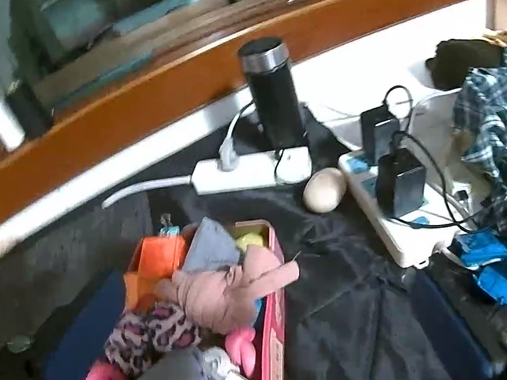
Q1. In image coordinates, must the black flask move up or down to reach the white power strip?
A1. down

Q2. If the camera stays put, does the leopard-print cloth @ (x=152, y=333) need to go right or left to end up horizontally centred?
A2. right

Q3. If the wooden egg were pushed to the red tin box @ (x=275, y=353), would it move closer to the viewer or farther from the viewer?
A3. closer

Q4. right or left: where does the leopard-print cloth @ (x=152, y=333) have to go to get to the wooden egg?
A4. right

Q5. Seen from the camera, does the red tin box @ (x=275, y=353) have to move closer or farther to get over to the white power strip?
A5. farther

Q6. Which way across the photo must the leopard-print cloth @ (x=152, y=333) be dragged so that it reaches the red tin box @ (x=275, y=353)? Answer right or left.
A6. right

